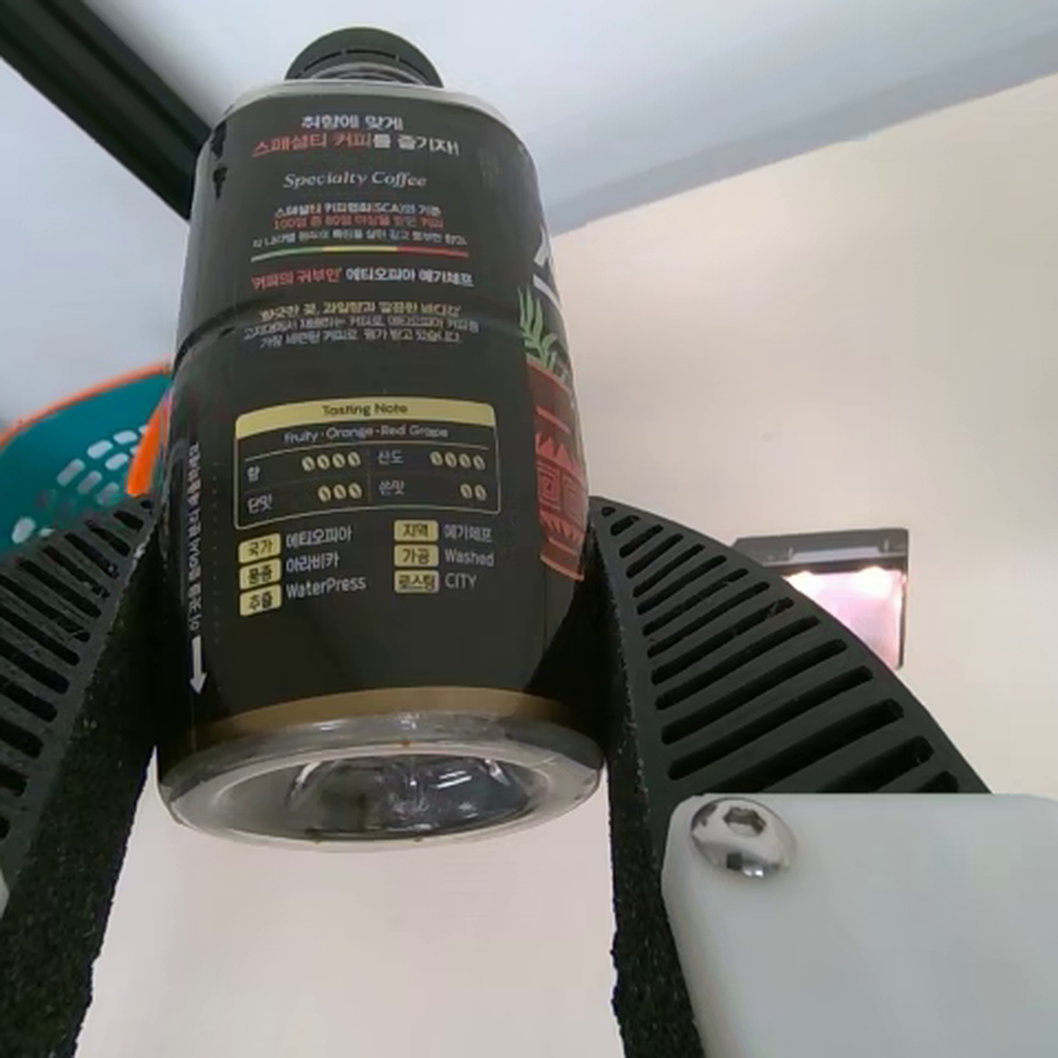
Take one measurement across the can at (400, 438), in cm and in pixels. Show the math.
Physical size: about 5.3 cm
Edge pixels: (168, 438), (580, 438)
Size in pixels = 580 - 168 = 412 px
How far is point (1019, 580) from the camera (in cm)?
26.6
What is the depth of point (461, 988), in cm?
31.8
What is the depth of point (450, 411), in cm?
10.3
